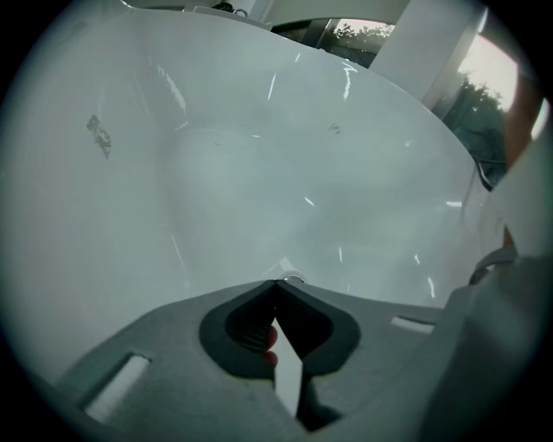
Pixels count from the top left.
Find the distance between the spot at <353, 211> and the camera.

~31.5 centimetres.

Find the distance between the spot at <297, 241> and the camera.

~32.1 centimetres.

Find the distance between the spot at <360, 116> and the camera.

~27.1 centimetres.

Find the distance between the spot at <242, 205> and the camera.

~32.9 centimetres.

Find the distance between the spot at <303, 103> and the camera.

~34.6 centimetres.

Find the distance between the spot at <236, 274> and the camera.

~26.2 centimetres.

